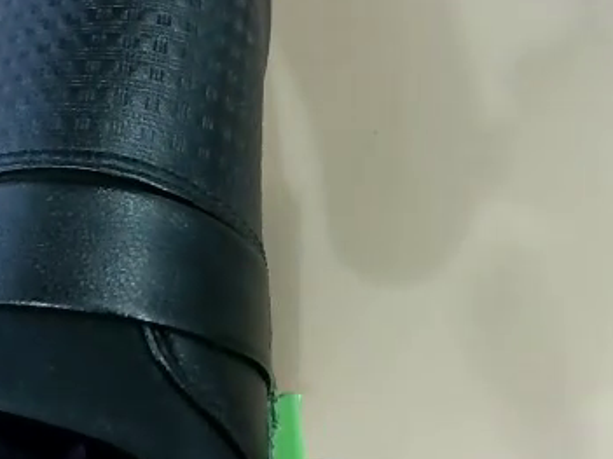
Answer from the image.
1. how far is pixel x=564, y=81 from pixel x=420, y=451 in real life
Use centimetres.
Just about 28 cm.
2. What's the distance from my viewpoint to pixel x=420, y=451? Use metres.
0.44 m.
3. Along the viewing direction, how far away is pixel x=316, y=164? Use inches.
Around 15 in.
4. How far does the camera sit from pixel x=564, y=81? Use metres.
0.35 m.
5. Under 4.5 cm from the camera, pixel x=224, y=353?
no
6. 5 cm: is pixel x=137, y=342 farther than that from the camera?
yes
